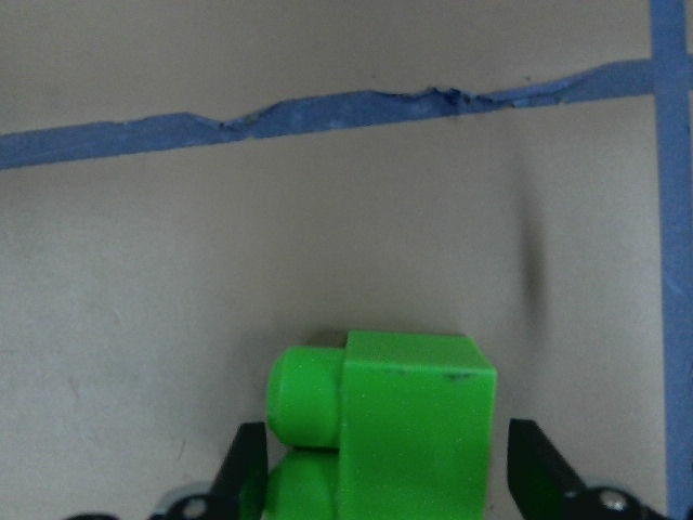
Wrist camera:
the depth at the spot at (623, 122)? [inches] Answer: 5.8
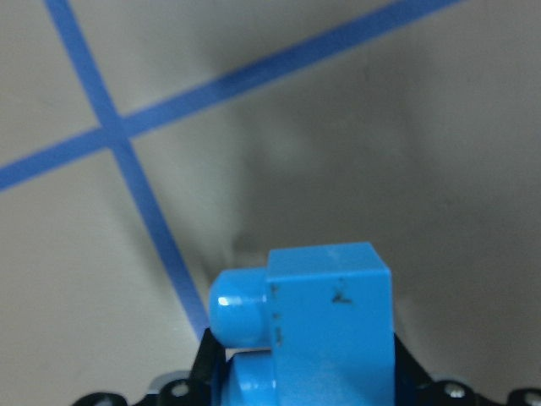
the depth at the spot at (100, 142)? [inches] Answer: 6.8
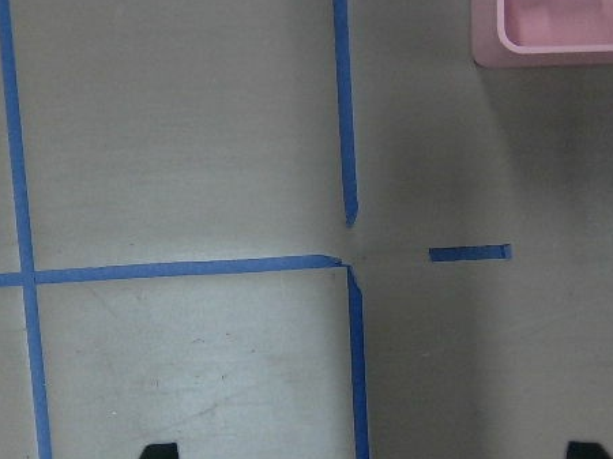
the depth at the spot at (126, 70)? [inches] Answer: 18.0
